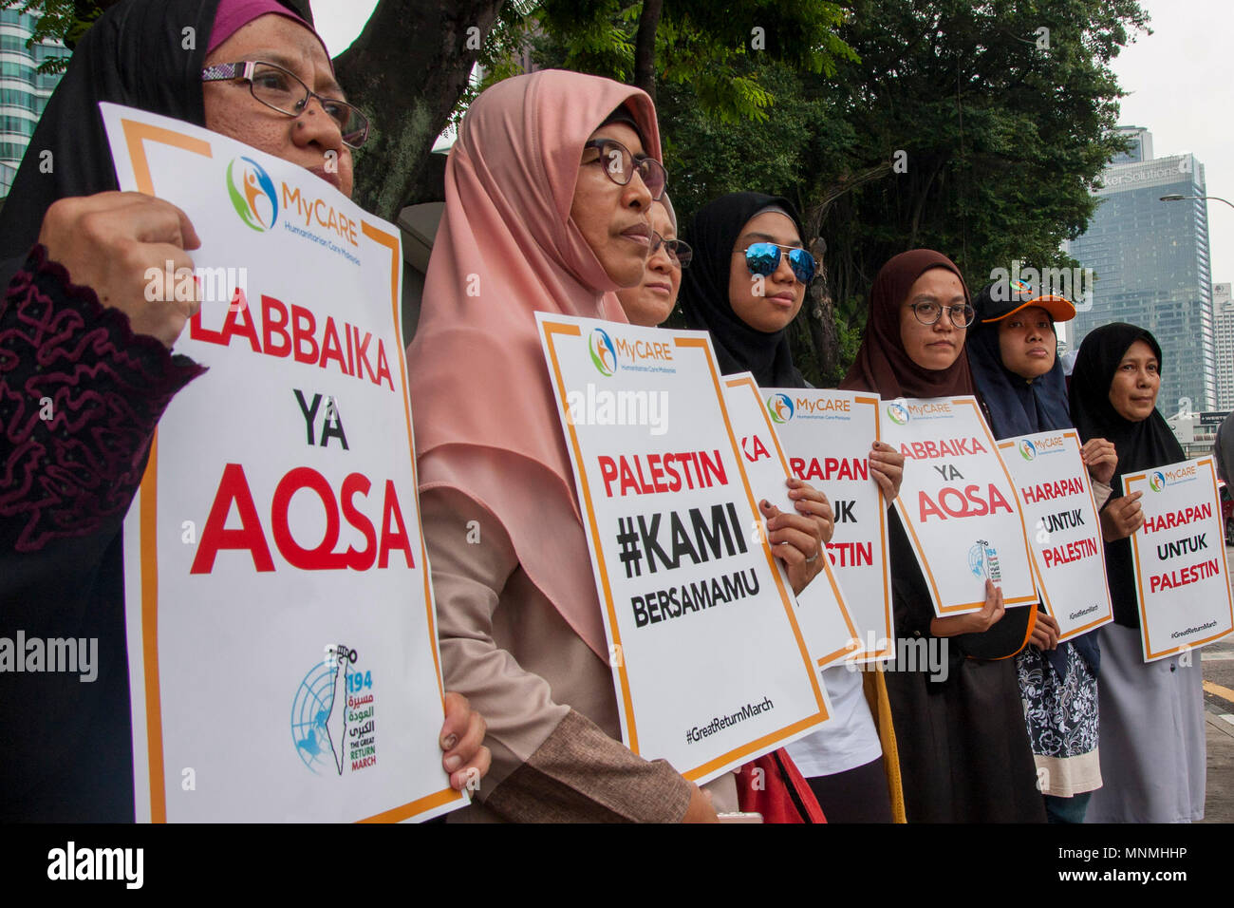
Input: Which is closer: the pink hijab located at (496, 323), the woman wearing sunglasses located at (756, 341)? Answer in a sentence.
Output: Measured from the camera, the closer of the pink hijab located at (496, 323) and the woman wearing sunglasses located at (756, 341) is the pink hijab.
Input: From where this photo was taken, how far away is the woman in pink hijab located at (519, 454)? No need to be exact. Answer in a sentence.
Output: The camera sees the woman in pink hijab located at (519, 454) at a depth of 1.3 metres.
